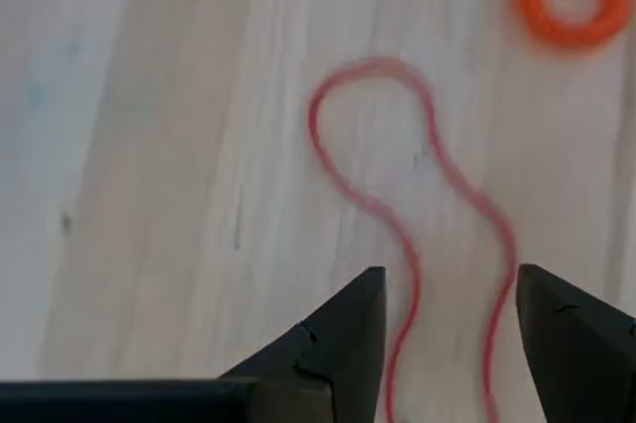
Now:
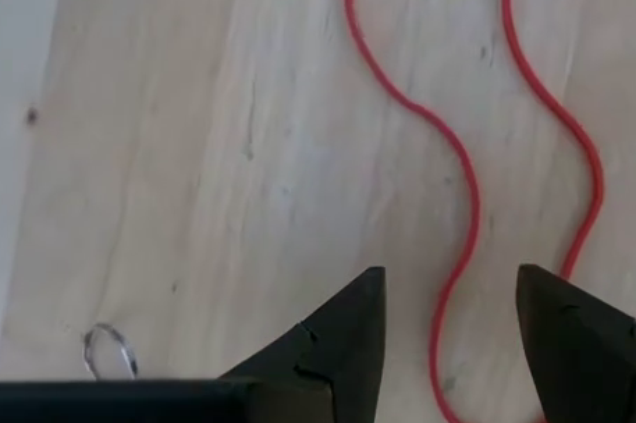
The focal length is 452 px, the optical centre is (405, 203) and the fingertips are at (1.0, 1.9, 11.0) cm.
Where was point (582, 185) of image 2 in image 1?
[500, 256]
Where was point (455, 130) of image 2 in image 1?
[399, 215]
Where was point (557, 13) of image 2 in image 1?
[471, 127]
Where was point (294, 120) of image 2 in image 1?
[272, 218]
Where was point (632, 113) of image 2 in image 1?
[535, 198]
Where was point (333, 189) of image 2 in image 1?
[303, 269]
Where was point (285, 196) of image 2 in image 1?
[266, 276]
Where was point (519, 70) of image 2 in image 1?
[446, 169]
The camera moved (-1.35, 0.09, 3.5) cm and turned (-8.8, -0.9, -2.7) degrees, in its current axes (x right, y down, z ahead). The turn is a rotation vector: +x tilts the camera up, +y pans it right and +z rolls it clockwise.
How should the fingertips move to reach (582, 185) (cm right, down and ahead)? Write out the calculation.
Match in image 1: (500, 256)
Lens distortion: small
Corrected for the turn = (500, 256) rotated by (8.8, 0.9, 2.7) degrees = (506, 191)
Shift in x = 506 - 582 = -76 px
Pixels from centre = 506 - 405 = 101 px
Depth = (focal length * move right - pixels from centre * move ahead) / shift = (452 * (-1.35) - 101 * 3.5) / (-76) = (-610.2 - 353.5) / (-76) = -963.7 / (-76) = 12.7 cm
Right of the camera = (x - centre x) * depth / focal length = (582 - 405) * 12.7 / 452 = 5.0 cm
Down from the camera = (y - centre y) * depth / focal length = (185 - 203) * 12.7 / 452 = -0.5 cm
Offset = (right, down, depth) - fingertips = (5.0, -0.5, 12.7) - (1.0, 1.9, 11.0) = (4.0, -2.4, 1.7) cm
Between the fingers? no
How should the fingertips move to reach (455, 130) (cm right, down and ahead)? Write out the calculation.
Match in image 1: (399, 215)
Lens distortion: small
Corrected for the turn = (399, 215) rotated by (8.8, 0.9, 2.7) degrees = (407, 145)
Shift in x = 407 - 455 = -48 px
Pixels from centre = 407 - 405 = 2 px
Depth = (focal length * move right - pixels from centre * move ahead) / shift = (452 * (-1.35) - 2 * 3.5) / (-48) = (-610.2 - 7) / (-48) = -617.2 / (-48) = 12.9 cm
Right of the camera = (x - centre x) * depth / focal length = (455 - 405) * 12.9 / 452 = 1.4 cm
Down from the camera = (y - centre y) * depth / focal length = (130 - 203) * 12.9 / 452 = -2.1 cm
Offset = (right, down, depth) - fingertips = (1.4, -2.1, 12.9) - (1.0, 1.9, 11.0) = (0.4, -4.0, 1.9) cm
Between the fingers? no
